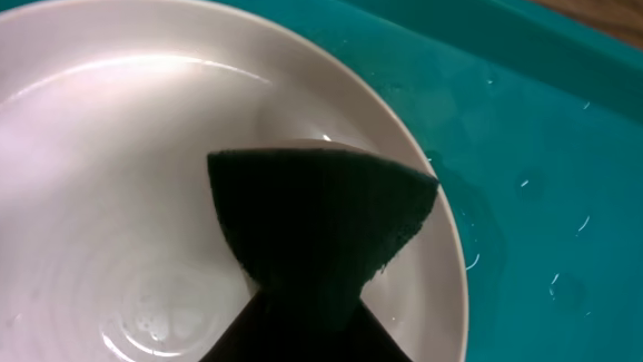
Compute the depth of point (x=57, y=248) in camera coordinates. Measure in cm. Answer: Point (x=57, y=248) lies at roughly 11.5 cm from the camera.
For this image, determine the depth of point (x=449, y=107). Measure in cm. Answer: The distance between the lens and point (x=449, y=107) is 12.8 cm.
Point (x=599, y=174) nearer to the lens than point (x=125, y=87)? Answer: No
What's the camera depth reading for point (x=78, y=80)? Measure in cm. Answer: Point (x=78, y=80) lies at roughly 11.1 cm from the camera.
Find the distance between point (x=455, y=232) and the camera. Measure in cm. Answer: The camera sees point (x=455, y=232) at a depth of 12.7 cm.
